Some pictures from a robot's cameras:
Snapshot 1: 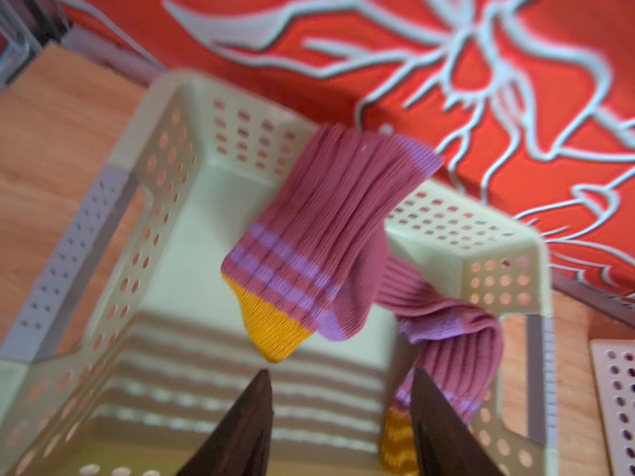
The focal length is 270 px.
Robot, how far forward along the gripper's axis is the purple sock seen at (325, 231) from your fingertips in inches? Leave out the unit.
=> 3.1
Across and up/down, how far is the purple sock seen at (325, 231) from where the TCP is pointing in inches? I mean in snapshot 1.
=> left by 0.3, up by 0.6
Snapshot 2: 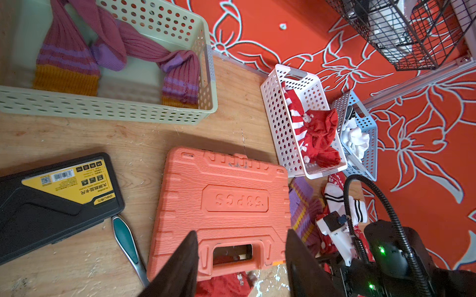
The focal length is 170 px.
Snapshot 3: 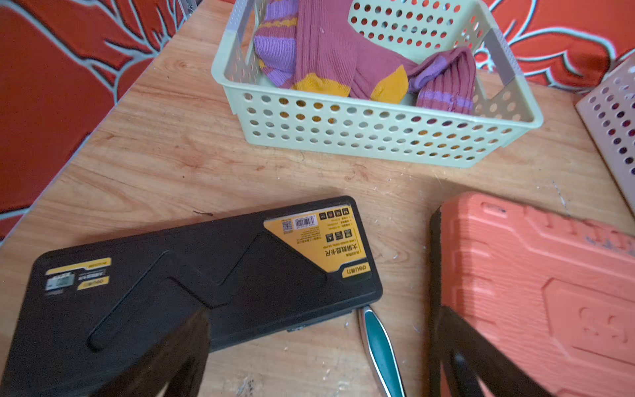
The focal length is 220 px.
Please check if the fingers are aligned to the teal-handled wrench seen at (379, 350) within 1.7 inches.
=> no
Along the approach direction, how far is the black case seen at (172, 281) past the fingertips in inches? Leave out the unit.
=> 2.2
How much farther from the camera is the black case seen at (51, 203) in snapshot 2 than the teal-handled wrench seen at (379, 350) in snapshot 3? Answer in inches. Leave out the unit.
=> 1.5
